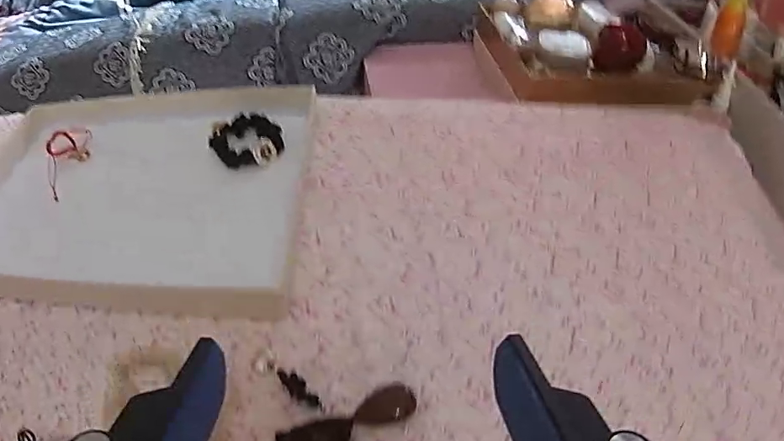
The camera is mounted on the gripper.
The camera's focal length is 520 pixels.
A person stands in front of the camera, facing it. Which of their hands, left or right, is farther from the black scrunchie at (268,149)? left
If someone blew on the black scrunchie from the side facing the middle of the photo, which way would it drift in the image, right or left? left
